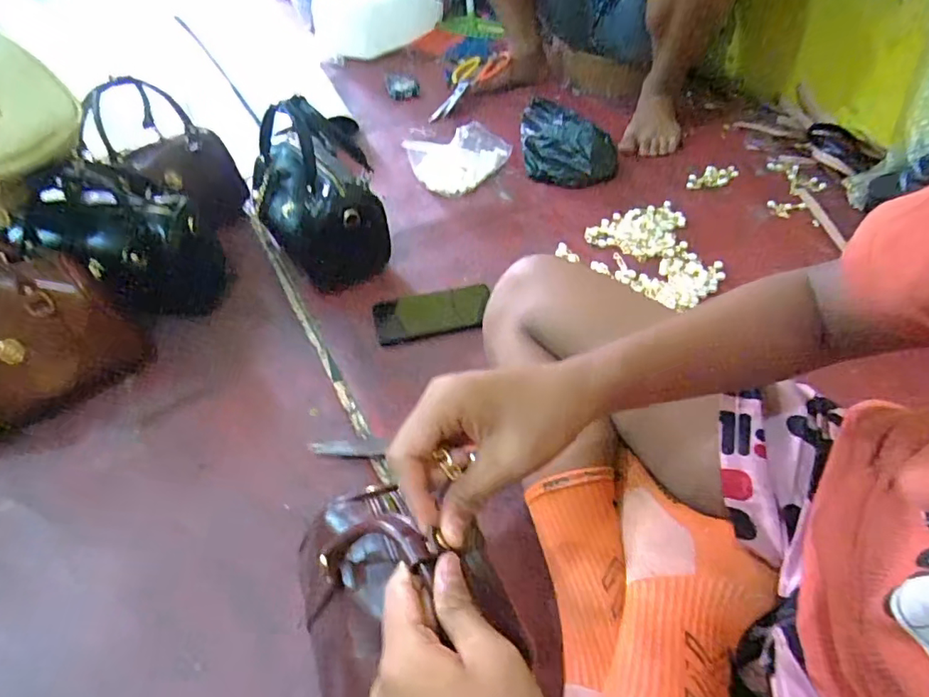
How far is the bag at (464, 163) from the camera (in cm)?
96.6
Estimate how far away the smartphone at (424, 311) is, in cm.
74.7
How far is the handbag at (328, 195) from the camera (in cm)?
76.5
